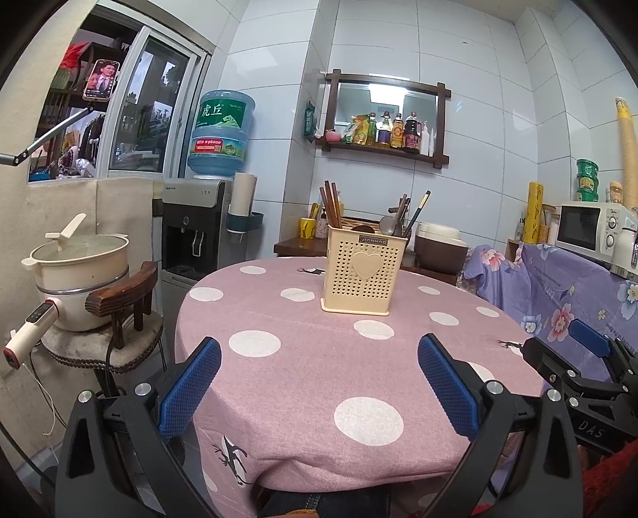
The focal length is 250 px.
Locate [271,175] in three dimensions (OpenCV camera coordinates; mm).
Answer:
(-218, -422, 1049)

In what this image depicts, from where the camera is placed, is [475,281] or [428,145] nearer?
[475,281]

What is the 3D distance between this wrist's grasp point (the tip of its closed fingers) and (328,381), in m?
0.164

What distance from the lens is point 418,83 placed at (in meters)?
1.075

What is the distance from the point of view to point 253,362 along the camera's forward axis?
0.904 ft

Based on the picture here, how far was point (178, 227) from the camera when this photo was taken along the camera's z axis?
89.4 centimetres

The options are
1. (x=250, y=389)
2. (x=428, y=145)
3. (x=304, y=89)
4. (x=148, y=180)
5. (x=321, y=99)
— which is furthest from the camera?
(x=321, y=99)

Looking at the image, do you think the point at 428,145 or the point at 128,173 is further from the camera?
the point at 428,145

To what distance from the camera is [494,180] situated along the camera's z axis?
1.143m

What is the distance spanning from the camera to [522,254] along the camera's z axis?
99.1 cm

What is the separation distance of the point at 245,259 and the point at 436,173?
1161mm

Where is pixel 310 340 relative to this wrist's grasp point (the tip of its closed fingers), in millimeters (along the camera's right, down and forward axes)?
(-14, 72, 216)

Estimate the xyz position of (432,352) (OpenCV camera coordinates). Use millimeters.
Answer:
(49, 37, 93)

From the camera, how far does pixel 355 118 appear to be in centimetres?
120.7

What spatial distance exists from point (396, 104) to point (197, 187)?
1209 mm

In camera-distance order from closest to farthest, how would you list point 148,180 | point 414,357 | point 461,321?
point 414,357 → point 461,321 → point 148,180

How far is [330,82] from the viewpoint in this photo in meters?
1.211

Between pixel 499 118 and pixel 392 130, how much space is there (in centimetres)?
78.7

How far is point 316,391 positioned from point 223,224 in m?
0.816

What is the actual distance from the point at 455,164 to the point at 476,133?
0.910 ft

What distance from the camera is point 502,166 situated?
1.104 m

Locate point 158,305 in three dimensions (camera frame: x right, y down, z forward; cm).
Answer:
(-77.8, 18.6, 99.0)

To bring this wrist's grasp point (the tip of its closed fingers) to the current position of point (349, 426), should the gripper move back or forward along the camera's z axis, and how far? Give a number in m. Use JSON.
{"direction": "forward", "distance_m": 0.067}

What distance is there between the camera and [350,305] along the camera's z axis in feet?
1.487

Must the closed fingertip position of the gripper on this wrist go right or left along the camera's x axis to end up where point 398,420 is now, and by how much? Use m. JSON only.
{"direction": "right", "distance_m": 0.081}

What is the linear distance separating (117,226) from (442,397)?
1.047 m

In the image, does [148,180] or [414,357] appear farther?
[148,180]
